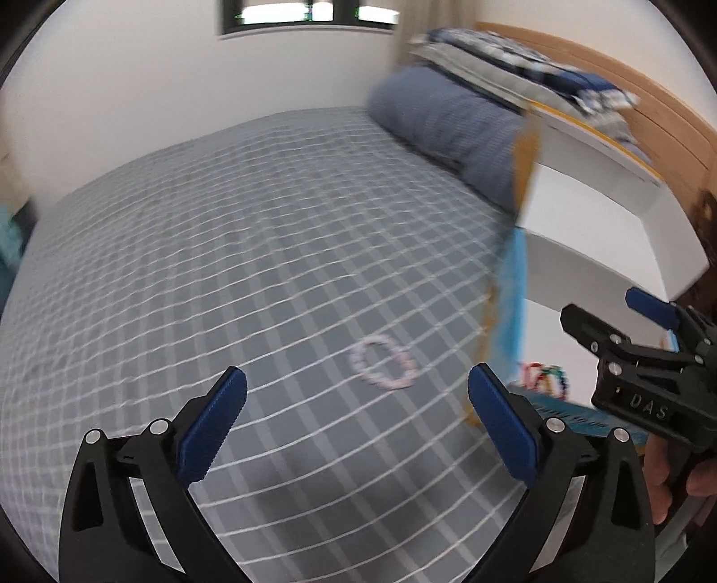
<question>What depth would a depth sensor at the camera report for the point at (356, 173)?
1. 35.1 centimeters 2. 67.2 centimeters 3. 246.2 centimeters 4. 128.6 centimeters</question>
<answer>2</answer>
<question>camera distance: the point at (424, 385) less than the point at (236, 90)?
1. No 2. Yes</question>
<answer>2</answer>
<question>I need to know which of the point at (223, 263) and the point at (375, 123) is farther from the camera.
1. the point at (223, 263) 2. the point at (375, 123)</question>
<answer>2</answer>
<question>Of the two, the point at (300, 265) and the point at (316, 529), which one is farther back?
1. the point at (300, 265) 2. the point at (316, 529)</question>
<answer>1</answer>
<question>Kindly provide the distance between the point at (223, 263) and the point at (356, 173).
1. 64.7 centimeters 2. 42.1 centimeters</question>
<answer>2</answer>
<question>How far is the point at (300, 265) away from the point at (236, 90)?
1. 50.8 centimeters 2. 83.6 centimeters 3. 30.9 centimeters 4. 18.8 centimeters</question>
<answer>2</answer>
